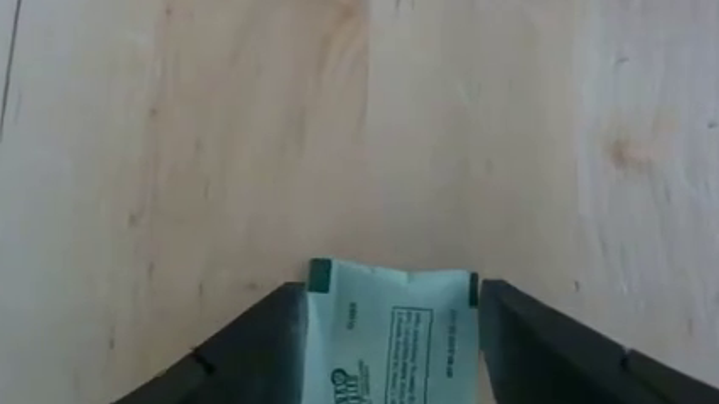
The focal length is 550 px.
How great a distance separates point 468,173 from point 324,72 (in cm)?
3.5

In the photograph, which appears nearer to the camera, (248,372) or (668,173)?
(248,372)

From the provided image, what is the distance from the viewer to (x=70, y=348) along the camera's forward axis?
105mm

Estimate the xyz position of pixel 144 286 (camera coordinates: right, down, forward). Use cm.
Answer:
(-4.2, 1.6, 10.6)

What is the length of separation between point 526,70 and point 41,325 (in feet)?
0.352

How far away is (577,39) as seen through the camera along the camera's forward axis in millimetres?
111

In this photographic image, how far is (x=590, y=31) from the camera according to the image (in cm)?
11.1

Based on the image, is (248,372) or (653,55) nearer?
(248,372)

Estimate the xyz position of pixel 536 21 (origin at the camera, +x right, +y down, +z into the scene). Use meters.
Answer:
(0.035, -0.036, 0.111)

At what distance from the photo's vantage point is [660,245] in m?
0.105

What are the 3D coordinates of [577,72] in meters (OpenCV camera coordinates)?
(0.043, -0.026, 0.110)

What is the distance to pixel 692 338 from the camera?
0.102m

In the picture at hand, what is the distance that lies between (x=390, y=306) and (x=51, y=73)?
83 millimetres

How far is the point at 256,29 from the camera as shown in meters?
0.113

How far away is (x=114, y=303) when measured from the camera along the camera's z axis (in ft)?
0.348

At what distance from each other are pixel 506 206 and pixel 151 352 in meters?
0.074

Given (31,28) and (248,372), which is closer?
(248,372)

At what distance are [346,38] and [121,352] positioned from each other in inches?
2.98

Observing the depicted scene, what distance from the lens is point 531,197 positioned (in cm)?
10.7

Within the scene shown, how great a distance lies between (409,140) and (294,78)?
2.6 centimetres

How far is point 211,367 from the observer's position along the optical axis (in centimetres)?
7.0
